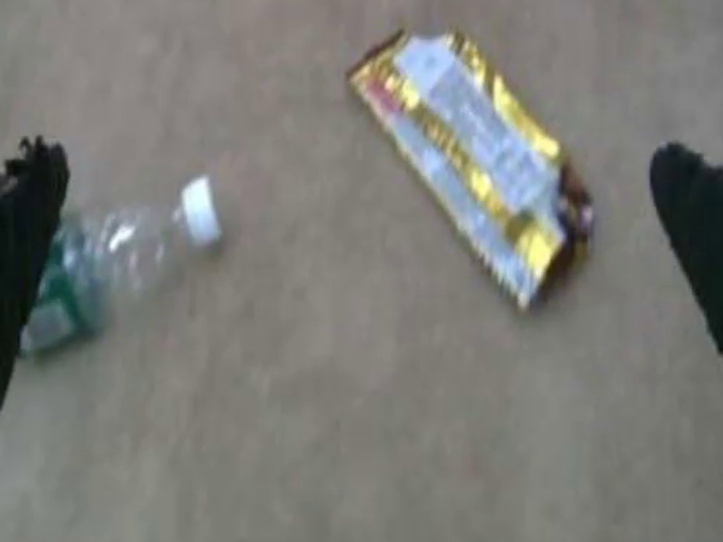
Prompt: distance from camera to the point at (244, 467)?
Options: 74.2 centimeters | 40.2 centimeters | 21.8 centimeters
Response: 40.2 centimeters

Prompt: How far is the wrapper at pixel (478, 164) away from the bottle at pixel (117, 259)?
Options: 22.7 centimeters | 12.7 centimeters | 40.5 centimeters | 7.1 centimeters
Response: 22.7 centimeters

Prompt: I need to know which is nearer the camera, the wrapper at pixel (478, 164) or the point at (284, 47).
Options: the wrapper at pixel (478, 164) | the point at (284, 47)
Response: the wrapper at pixel (478, 164)

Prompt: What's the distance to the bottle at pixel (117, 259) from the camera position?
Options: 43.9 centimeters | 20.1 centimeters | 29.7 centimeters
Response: 43.9 centimeters

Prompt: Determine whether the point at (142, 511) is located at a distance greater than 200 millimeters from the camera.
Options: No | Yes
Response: Yes

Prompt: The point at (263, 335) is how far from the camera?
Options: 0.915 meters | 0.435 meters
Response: 0.435 meters

